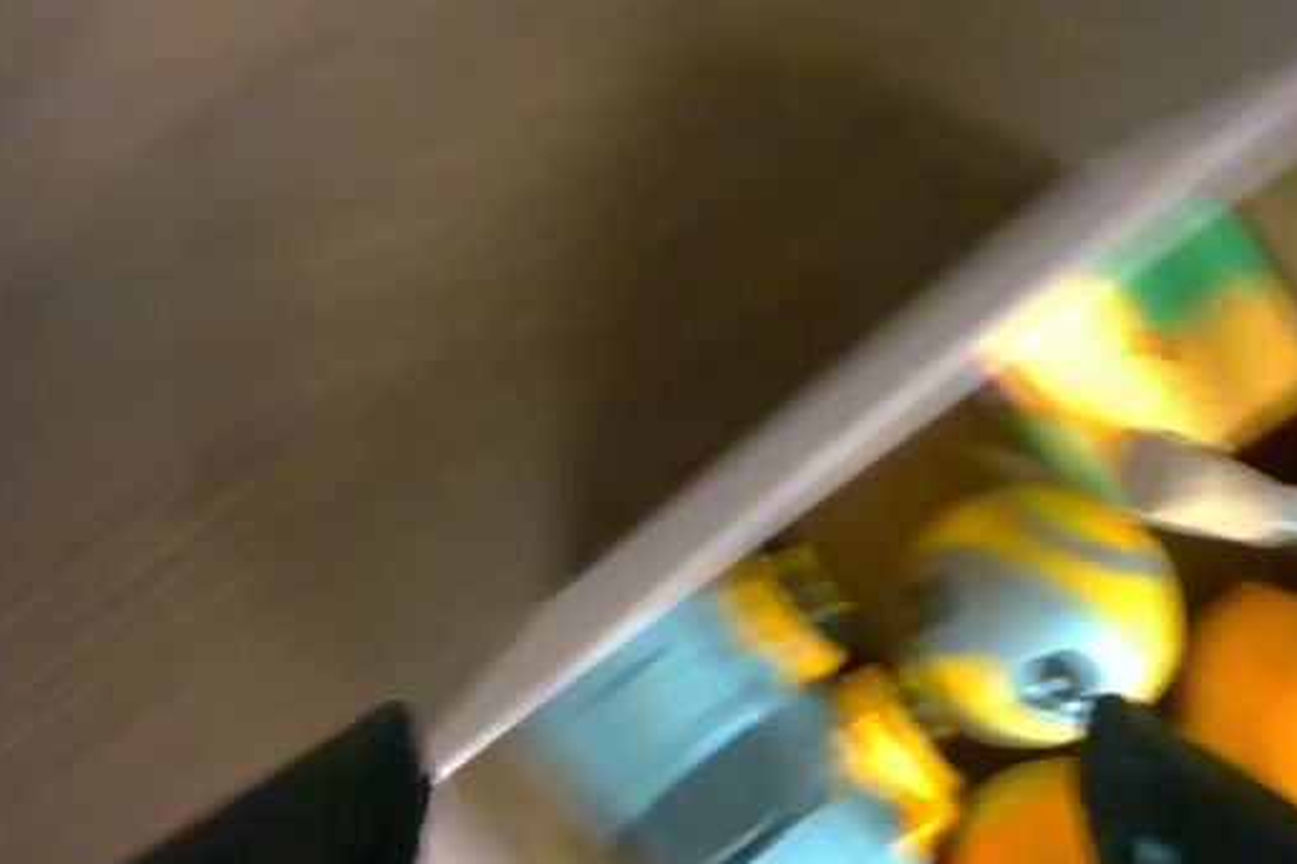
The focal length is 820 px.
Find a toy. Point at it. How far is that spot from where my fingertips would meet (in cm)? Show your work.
Where the fingertips would meet: pixel (753, 742), depth ≈ 9.5 cm
Toy: pixel (1046, 588), depth ≈ 17.3 cm
Forward = object depth − fingertip depth = 17.3 − 9.5 = 7.8 cm
Right of the fingertips ≈ 6.1 cm
Down from the fingertips ≈ -0.5 cm
Straight-line distance = √(forward² + right² + down²) = √(7.8² + 6.1² + (-0.5)²) = 9.9 cm
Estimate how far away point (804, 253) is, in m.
0.214
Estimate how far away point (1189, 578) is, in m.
0.212
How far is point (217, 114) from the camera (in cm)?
22.3
